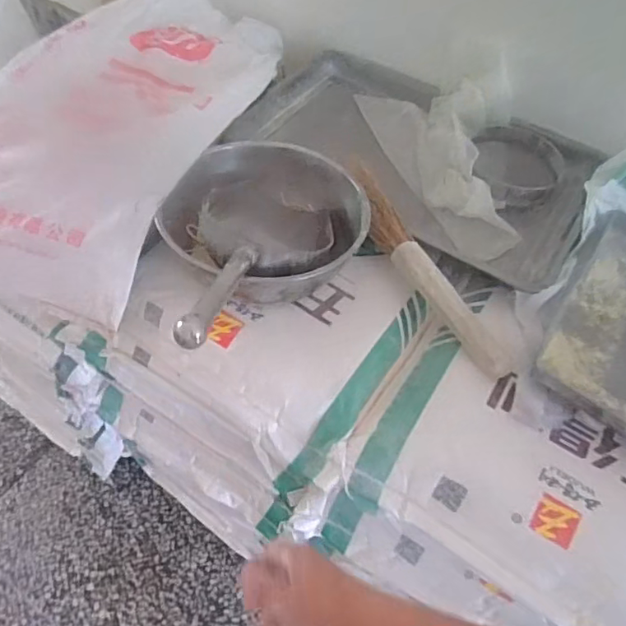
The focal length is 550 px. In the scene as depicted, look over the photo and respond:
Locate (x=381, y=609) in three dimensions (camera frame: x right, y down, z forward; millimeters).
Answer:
(56, 246, 466)

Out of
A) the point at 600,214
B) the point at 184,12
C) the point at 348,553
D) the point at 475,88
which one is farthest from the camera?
the point at 184,12

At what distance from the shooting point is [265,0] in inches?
50.97

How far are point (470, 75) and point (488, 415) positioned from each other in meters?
0.65

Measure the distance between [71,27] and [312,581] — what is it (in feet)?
3.51

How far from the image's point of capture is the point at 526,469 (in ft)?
2.14

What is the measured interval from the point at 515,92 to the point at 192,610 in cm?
130.1

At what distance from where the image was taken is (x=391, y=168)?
988 mm

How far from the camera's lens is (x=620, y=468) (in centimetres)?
66.8

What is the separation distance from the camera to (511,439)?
666 mm

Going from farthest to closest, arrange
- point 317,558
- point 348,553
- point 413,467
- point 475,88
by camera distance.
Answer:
point 475,88, point 348,553, point 413,467, point 317,558

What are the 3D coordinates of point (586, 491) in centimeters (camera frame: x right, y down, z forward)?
(30.9, 20.2, 64.3)

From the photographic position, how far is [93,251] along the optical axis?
70.5 centimetres

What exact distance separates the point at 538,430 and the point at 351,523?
0.897 ft

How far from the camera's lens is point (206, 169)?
782mm

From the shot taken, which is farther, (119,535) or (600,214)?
(119,535)

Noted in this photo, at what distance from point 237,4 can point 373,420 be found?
1.12 meters

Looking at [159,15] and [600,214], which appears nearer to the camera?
[600,214]

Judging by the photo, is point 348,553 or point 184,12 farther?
point 184,12

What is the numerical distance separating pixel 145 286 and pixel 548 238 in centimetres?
66.1

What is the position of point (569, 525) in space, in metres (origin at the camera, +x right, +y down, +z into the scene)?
(0.280, 0.232, 0.623)

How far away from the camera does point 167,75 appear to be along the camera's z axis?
97.7 cm

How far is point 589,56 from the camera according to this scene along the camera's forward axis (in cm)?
88.6
